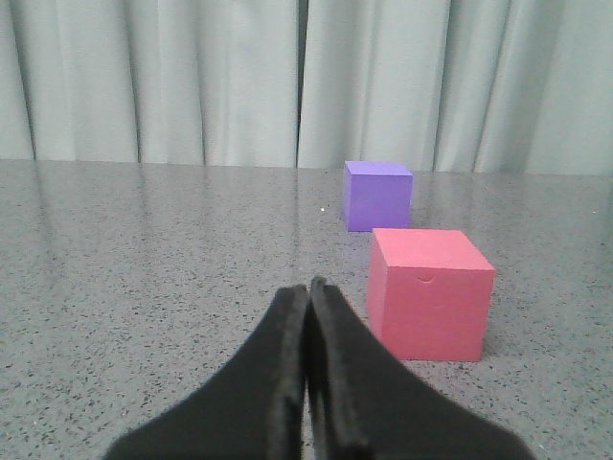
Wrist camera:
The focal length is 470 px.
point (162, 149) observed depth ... 72.2cm
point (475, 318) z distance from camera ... 26.9cm
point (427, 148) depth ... 71.5cm
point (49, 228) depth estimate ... 45.8cm
